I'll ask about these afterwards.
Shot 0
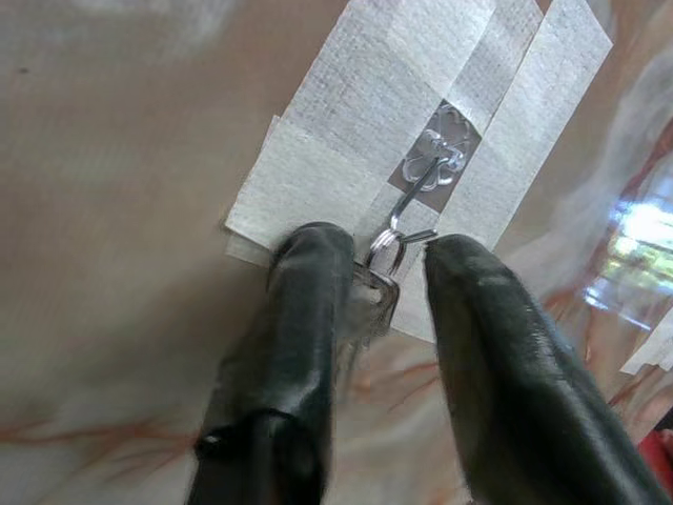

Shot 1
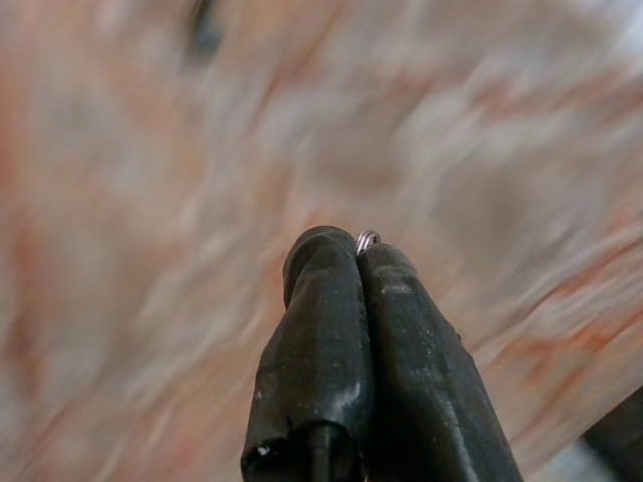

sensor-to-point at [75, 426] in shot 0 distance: 4.0 inches.
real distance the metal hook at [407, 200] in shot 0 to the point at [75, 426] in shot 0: 4.0 inches.
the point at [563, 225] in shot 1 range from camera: 13.7 inches.
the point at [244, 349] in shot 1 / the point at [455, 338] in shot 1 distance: 11.3 inches.
